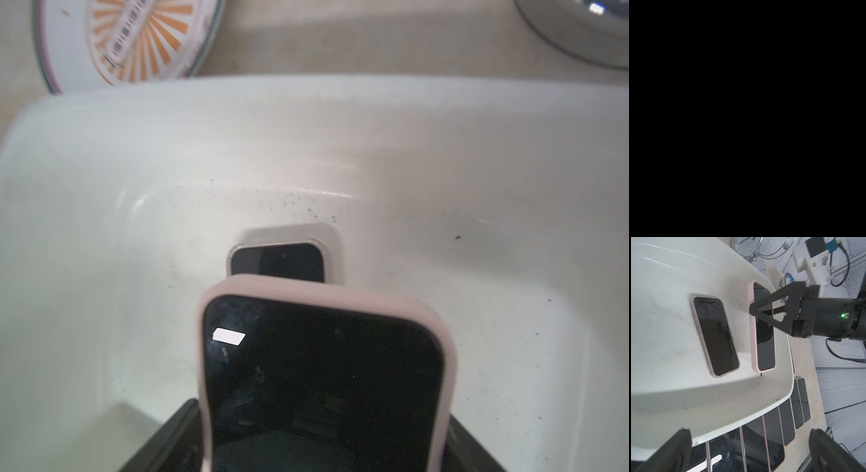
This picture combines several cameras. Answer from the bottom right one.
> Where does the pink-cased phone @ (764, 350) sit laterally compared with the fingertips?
Right 3.3 cm
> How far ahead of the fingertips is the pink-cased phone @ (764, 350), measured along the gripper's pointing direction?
16.3 cm
